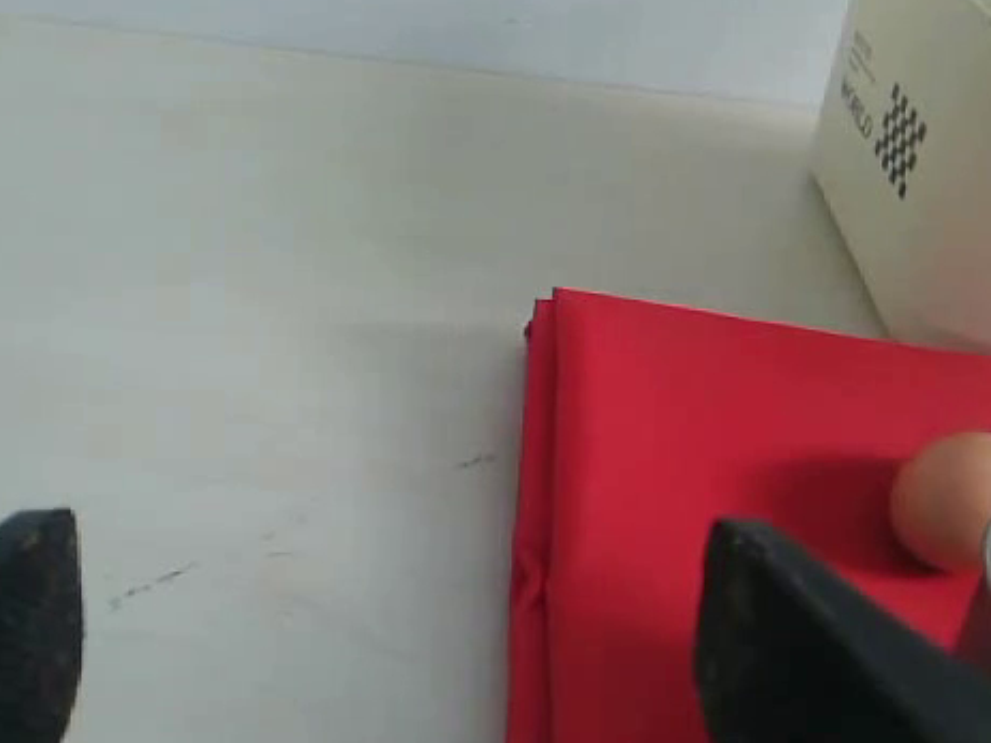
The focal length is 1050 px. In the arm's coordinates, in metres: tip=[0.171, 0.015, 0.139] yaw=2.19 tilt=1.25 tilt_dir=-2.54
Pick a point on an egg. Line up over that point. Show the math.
Egg: pixel (966, 495)
Where the gripper would land: below the picture
Gap right in the picture ≈ 0.176 m
Gap up in the picture ≈ 0.137 m
Picture right, in the arm's axes = (cos(yaw), sin(yaw)) = (cos(2.19), sin(2.19)) = (-0.580, 0.814)
Picture up, in the arm's axes = (-sin(yaw), cos(yaw)) = (-0.814, -0.580)
Move = gap right × picture right + gap up × picture up = 0.176 × (-0.580, 0.814) + 0.137 × (-0.814, -0.580) = (-0.214, 0.064) m
Target = tip + move = (0.171, 0.015) + (-0.214, 0.064) = (-0.043, 0.079) m
Length of the move = √((-0.214)² + 0.064²) = 0.223 m
Lined up already (within 0.02 m)? 0.223 ≥ 0.02, so no
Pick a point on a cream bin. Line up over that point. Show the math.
Cream bin: pixel (974, 120)
Where the gripper would land: below the picture
Gap right in the picture ≈ 0.215 m
Gap up in the picture ≈ 0.271 m
Picture right, in the arm's axes = (cos(yaw), sin(yaw)) = (cos(2.19), sin(2.19)) = (-0.580, 0.814)
Picture up, in the arm's axes = (-sin(yaw), cos(yaw)) = (-0.814, -0.580)
Move = gap right × picture right + gap up × picture up = 0.215 × (-0.580, 0.814) + 0.271 × (-0.814, -0.580) = (-0.345, 0.018) m
Target = tip + move = (0.171, 0.015) + (-0.345, 0.018) = (-0.174, 0.033) m
Length of the move = √((-0.345)² + 0.018²) = 0.345 m
Lined up already (within 0.02 m)? 0.345 ≥ 0.02, so no
